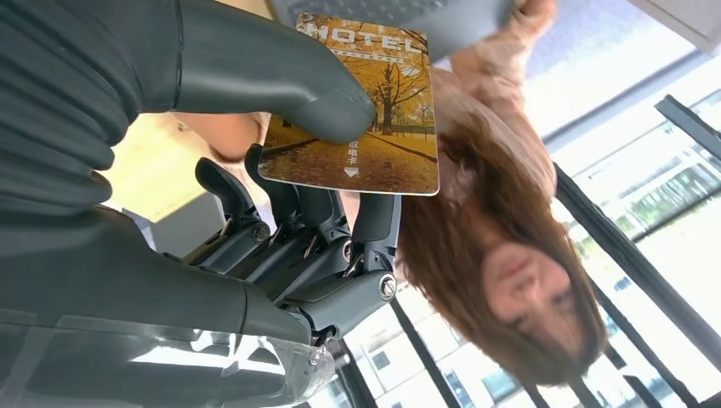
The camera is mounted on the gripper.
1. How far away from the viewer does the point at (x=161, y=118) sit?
Roughly 46.6 centimeters
